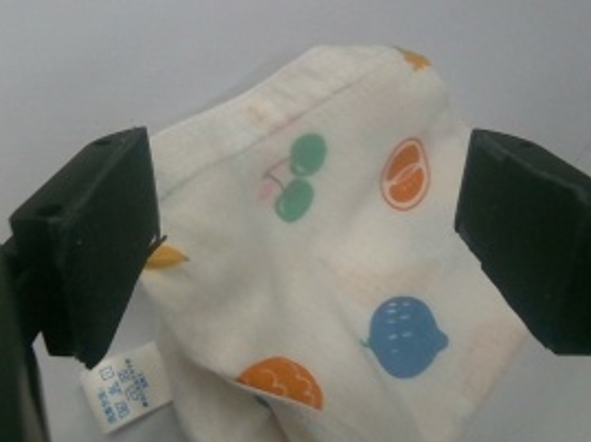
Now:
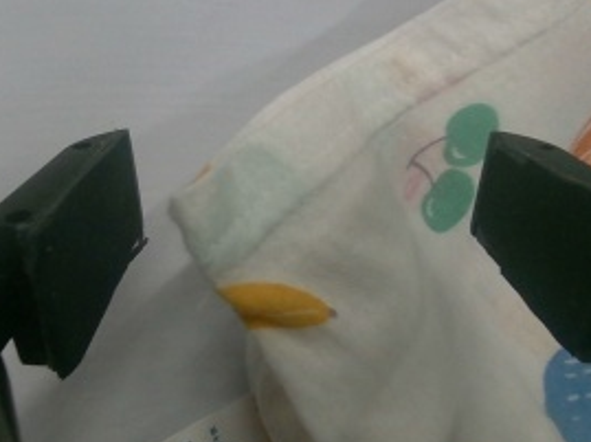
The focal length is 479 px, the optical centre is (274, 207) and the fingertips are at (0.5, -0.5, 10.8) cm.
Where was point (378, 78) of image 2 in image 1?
[238, 119]
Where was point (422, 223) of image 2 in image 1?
[275, 215]
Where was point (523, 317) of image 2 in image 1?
[356, 282]
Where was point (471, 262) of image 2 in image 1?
[316, 243]
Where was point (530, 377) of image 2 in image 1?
[359, 321]
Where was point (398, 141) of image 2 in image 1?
[254, 161]
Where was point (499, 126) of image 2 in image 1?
[327, 148]
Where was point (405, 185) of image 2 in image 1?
[261, 190]
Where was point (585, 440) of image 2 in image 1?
[400, 366]
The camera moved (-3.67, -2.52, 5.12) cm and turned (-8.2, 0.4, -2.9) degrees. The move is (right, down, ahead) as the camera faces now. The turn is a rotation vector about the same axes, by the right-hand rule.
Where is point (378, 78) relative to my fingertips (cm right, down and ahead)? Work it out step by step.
In image 1: (238, 119)
Lens distortion: small
Without the rotation = (238, 119) rotated by (8.2, -0.4, 2.9) degrees = (240, 44)
Shift in x = 240 − 378 = -138 px
Pixels from centre = 240 − 274 = -34 px
Depth = (focal length × move right − pixels from centre × move ahead) / shift = (479 × (-3.67) − (-34) × 5.12) / (-138) = (-1757.93 − (-174.08)) / (-138) = -1583.85 / (-138) = 11.5 cm
Right of the camera = (x − centre x) × depth / focal length = (378 − 274) × 11.5 / 479 = 2.5 cm
Down from the camera = (y − centre y) × depth / focal length = (78 − 207) × 11.5 / 479 = -3.1 cm
Offset = (right, down, depth) − fingertips = (2.5, -3.1, 11.5) − (0.5, -0.5, 10.8) = (2.0, -2.6, 0.7) cm
Between the fingers? no
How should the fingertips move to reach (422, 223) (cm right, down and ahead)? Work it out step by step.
In image 1: (275, 215)
Lens distortion: small
Without the rotation = (275, 215) rotated by (8.2, -0.4, 2.9) degrees = (273, 146)
Shift in x = 273 − 422 = -149 px
Pixels from centre = 273 − 274 = -1 px
Depth = (focal length × move right − pixels from centre × move ahead) / shift = (479 × (-3.67) − (-1) × 5.12) / (-149) = (-1757.93 − (-5.12)) / (-149) = -1752.81 / (-149) = 11.8 cm
Right of the camera = (x − centre x) × depth / focal length = (422 − 274) × 11.8 / 479 = 3.6 cm
Down from the camera = (y − centre y) × depth / focal length = (223 − 207) × 11.8 / 479 = 0.4 cm
Offset = (right, down, depth) − fingertips = (3.6, 0.4, 11.8) − (0.5, -0.5, 10.8) = (3.1, 0.9, 1.0) cm
Between the fingers? maybe
